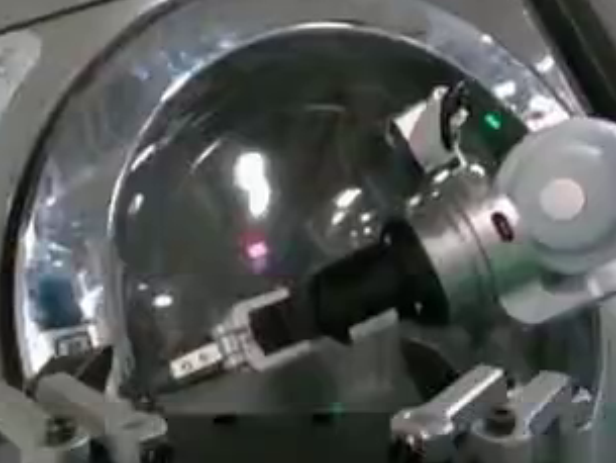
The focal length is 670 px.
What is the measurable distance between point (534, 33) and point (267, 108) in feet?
0.948

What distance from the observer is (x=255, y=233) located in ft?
1.824

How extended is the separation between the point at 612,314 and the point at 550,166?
26.8 cm

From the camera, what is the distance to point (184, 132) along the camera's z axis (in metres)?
0.544

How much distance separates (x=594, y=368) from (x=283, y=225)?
0.285 m

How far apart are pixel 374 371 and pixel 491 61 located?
0.289 metres

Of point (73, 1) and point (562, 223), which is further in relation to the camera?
point (73, 1)

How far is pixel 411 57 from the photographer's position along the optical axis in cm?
58.8

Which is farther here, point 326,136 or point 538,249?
point 326,136

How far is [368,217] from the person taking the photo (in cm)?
57.6

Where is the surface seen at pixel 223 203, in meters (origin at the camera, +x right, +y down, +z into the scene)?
(-0.072, -0.024, 0.554)

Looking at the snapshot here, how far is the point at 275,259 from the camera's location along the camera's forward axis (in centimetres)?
55.5

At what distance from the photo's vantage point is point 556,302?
1.330 feet

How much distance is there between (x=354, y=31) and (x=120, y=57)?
0.201 meters

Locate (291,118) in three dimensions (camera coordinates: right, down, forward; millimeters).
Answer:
(-16, -100, 584)

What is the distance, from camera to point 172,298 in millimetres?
528

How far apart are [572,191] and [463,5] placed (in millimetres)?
336

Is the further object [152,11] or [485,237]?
[152,11]

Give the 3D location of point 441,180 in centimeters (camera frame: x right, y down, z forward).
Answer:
(7.8, -3.1, 41.0)

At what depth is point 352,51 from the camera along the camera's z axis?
0.579m

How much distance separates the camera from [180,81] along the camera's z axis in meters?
0.526
